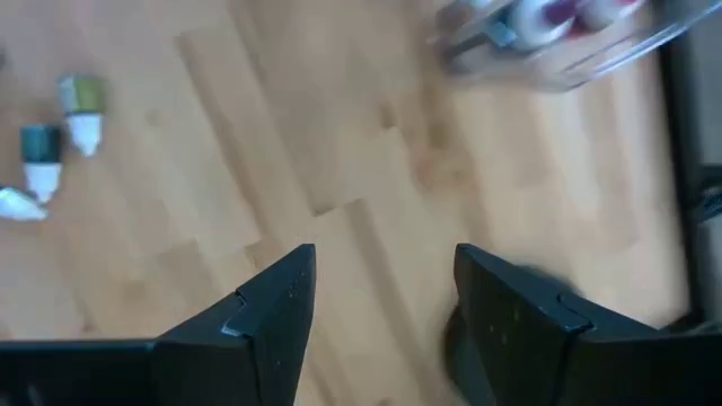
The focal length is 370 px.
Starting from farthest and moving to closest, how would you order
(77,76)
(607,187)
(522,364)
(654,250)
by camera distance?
(654,250) → (607,187) → (77,76) → (522,364)

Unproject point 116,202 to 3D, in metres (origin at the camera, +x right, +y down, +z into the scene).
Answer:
(-0.169, 0.000, 0.253)

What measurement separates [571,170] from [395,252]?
190 millimetres

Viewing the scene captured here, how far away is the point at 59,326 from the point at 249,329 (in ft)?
0.931

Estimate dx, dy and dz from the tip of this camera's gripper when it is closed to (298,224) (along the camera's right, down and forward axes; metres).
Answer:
(-0.059, -0.001, 0.180)

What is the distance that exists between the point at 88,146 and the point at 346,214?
7.13 inches

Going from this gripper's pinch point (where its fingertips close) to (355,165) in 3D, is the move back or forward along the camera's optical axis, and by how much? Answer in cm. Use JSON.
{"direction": "forward", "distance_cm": 18.4}

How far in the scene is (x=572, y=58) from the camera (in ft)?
1.077

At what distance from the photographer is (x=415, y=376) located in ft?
1.115

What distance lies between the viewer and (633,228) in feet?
1.254

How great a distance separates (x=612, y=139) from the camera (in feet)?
1.167

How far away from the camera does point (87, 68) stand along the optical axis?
23.5 cm

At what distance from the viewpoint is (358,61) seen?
0.917ft

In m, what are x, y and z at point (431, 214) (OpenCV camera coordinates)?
(0.062, 0.011, 0.318)

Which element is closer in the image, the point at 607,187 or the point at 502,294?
the point at 502,294

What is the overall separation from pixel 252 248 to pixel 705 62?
450 millimetres

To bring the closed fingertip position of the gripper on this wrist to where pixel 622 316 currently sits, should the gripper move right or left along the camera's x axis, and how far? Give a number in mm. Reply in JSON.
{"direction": "right", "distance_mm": 35}

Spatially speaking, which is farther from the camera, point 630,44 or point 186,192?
point 630,44

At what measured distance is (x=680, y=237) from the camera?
1.309ft

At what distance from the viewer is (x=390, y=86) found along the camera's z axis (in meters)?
0.289

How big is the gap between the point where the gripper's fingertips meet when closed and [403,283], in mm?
220

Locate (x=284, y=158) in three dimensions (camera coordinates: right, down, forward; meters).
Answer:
(-0.057, -0.033, 0.278)

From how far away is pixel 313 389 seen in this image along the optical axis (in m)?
0.315

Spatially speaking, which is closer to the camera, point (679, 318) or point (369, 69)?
point (369, 69)

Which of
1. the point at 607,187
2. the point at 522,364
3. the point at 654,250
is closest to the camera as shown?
the point at 522,364

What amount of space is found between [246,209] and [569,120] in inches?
11.73

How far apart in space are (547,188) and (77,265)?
389 millimetres
